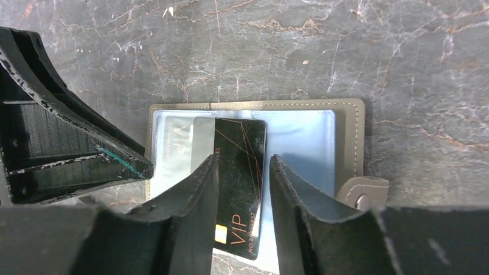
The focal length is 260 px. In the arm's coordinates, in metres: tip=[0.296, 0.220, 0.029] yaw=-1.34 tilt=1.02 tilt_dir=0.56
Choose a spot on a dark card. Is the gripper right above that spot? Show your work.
Dark card: at (239, 135)
Going straight down, the gripper lands at: (251, 158)
Offset right in the image: about -0.008 m
Offset up in the image: about 0.014 m
Image right, in the arm's axes = (cos(yaw), sin(yaw)) = (cos(-1.34), sin(-1.34)) = (0.229, -0.973)
Image up, in the arm's axes = (-sin(yaw), cos(yaw)) = (0.973, 0.229)
Move = offset right * image right + offset up * image up = -0.008 * (0.229, -0.973) + 0.014 * (0.973, 0.229) = (0.012, 0.011) m
Target = tip + move = (0.296, 0.220) + (0.012, 0.011) = (0.308, 0.231) m
Length of the move = sqrt(0.012^2 + 0.011^2) = 0.016 m
Lined up (within 0.02 m)? 0.016 < 0.02, so yes
